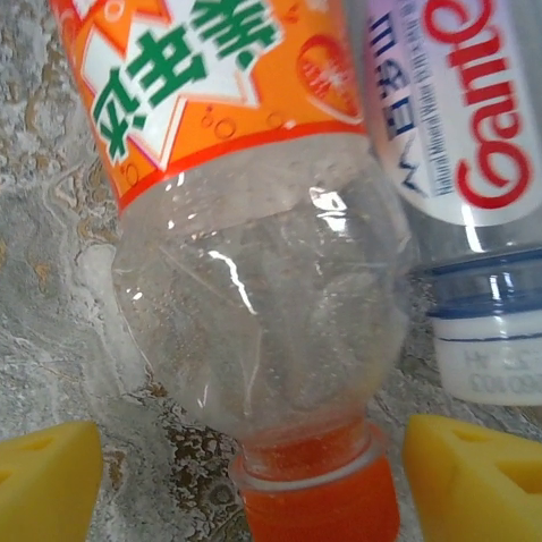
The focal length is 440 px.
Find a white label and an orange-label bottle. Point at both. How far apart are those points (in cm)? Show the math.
White label: at (454, 123), depth ≈ 7.6 cm
Orange-label bottle: at (189, 82), depth ≈ 6.3 cm
Difference in the image plane ≈ 4.4 cm
Depth difference = 7.6 − 6.3 = 1.3 cm
Total distance = √(difference in the image plane² + depth difference²) = √(4.4² + 1.3²) = 4.6 cm
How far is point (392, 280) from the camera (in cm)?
7.7
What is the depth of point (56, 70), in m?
0.120
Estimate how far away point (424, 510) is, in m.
0.084
